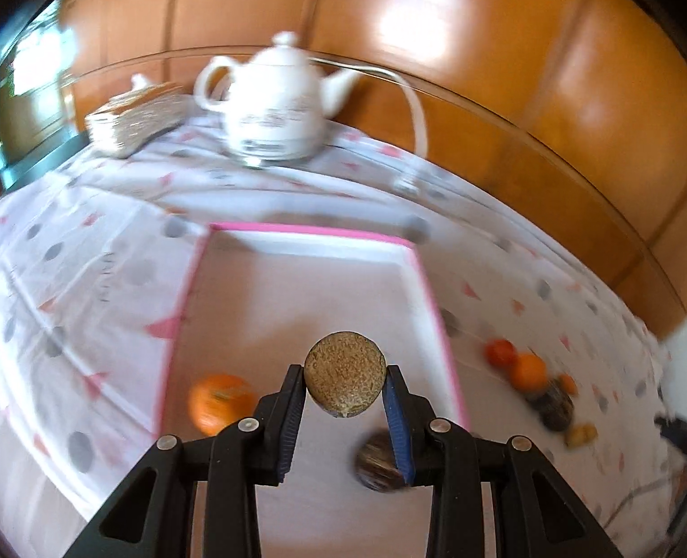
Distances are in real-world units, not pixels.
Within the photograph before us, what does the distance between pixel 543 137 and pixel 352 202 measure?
1.130ft

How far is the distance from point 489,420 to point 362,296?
15.7cm

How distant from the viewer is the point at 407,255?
9.94 inches

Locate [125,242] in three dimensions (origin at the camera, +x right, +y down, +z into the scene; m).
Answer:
(-0.228, -0.044, 0.222)

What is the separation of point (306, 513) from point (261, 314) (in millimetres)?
146

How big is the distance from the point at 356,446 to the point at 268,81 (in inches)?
15.35

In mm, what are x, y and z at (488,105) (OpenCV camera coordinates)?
(224, -276, 325)

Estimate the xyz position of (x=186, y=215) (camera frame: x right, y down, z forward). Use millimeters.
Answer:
(-168, -71, 257)

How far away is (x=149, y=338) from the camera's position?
17.0 cm

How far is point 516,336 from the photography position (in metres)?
0.26

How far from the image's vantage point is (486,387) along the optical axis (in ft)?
0.69

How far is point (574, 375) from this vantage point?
0.829 ft

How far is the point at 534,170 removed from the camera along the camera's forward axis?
0.36 meters

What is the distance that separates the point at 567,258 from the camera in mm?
400

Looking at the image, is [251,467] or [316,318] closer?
[251,467]

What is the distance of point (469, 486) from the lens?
4.5 centimetres

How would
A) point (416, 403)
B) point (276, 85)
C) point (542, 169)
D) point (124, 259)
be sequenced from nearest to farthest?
point (416, 403)
point (124, 259)
point (276, 85)
point (542, 169)

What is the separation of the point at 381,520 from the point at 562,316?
1.222 feet

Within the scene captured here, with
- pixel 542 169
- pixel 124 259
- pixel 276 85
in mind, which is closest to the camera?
pixel 124 259

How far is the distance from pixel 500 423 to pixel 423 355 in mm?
100

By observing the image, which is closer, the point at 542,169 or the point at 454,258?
the point at 454,258

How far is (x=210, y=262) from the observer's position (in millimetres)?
219
